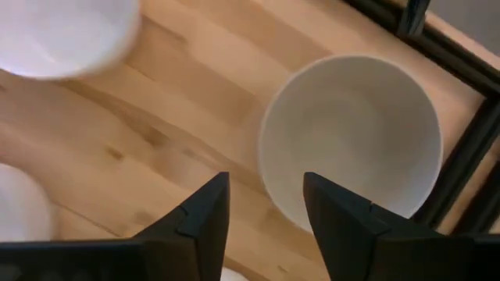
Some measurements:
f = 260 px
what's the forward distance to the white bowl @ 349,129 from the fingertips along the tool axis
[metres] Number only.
0.182
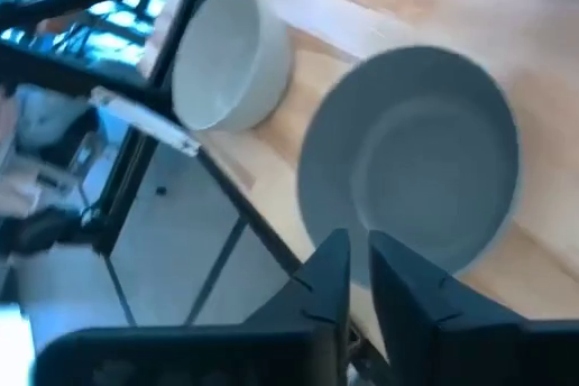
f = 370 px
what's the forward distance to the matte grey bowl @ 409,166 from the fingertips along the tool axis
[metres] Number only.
0.177
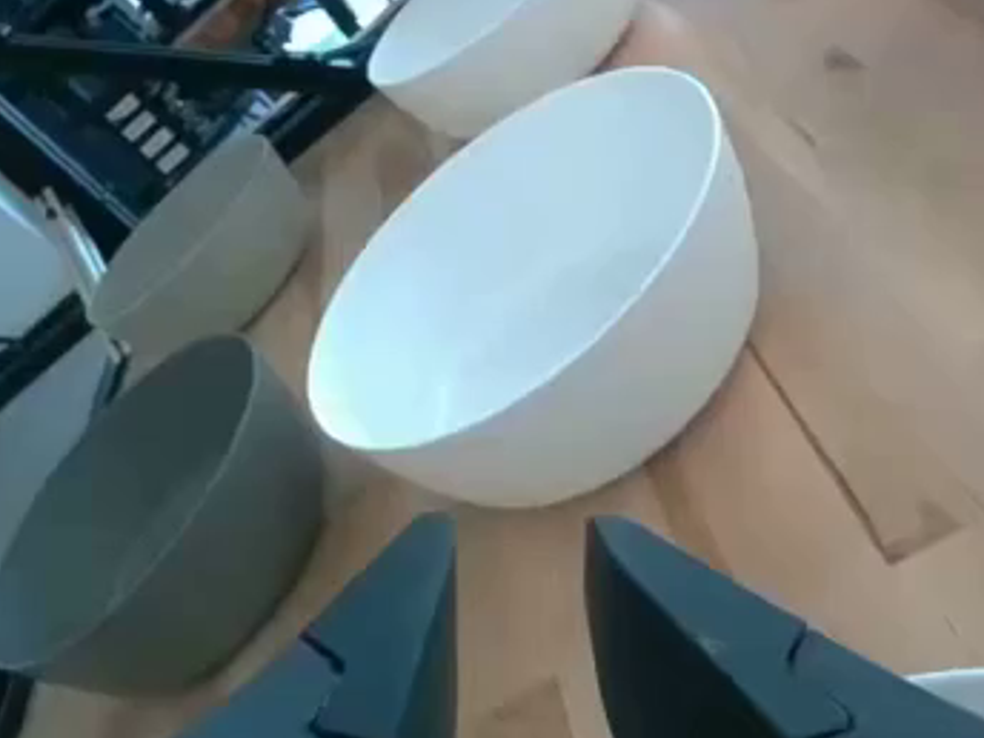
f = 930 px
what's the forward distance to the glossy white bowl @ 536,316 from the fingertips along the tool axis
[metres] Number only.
0.251
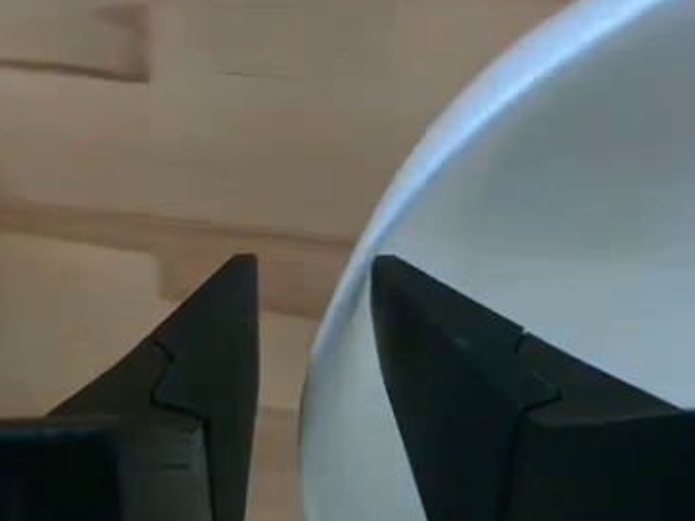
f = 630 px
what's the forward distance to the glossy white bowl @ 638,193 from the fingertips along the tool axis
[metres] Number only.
0.017
